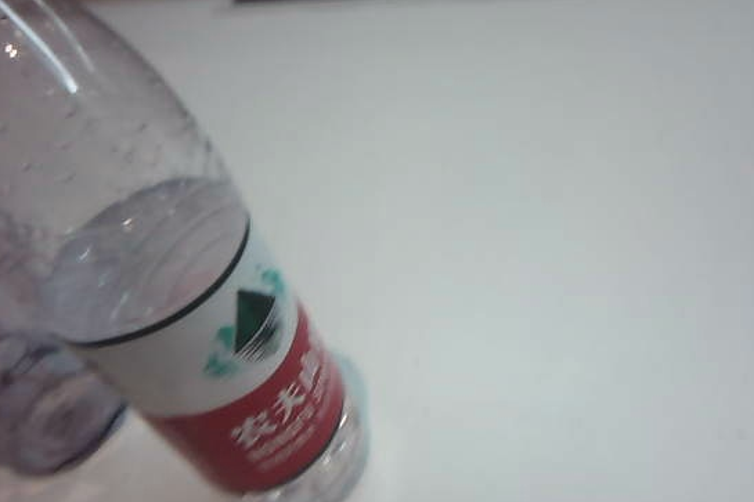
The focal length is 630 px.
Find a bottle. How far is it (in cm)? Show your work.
Pixel: (151, 268)
Endpoints: (44, 320), (238, 196)
Size in the image = √((238 − 44)² + (320 − 196)²) = 230 px
Actual size ≈ 5.8 cm
Depth = focal length × actual size ÷ size in the image = 630 × 5.8 ÷ 230 = 15.9 cm
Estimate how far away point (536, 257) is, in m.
0.319
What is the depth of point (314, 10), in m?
0.573
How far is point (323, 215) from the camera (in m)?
0.382
